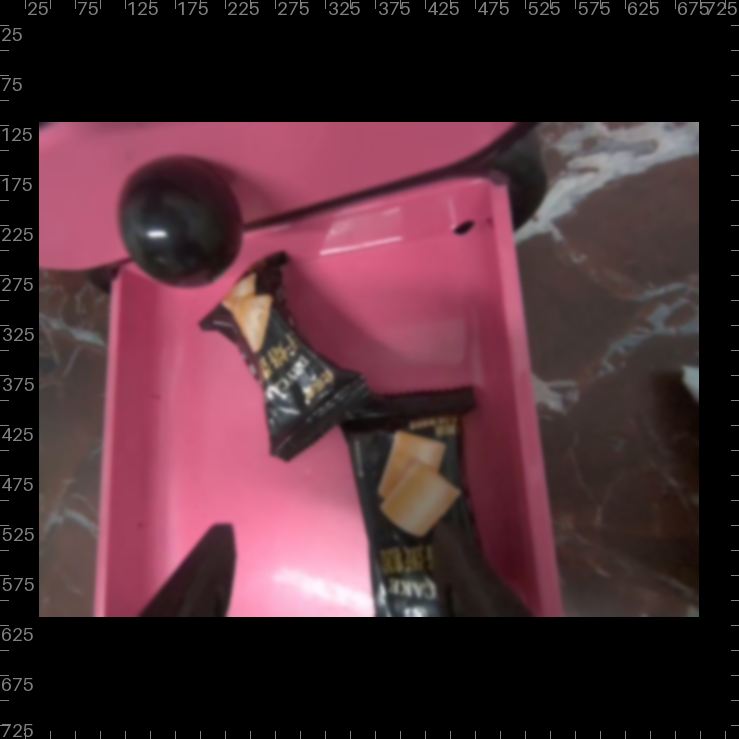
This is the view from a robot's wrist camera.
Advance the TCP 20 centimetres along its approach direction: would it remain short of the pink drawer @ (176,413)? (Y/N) N
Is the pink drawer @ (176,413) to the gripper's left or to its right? Left
